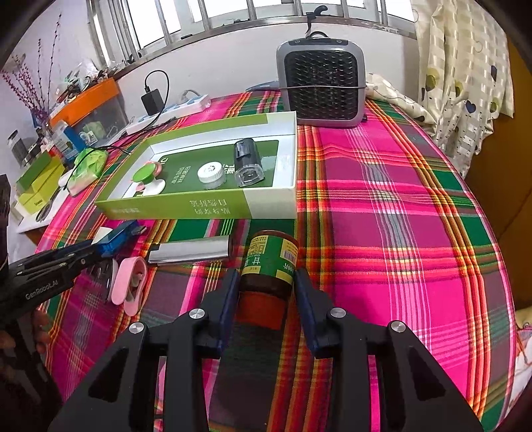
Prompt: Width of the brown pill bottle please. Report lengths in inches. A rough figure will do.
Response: 1

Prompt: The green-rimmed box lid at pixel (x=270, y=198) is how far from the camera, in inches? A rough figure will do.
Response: 6

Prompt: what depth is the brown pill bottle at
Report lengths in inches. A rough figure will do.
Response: 4

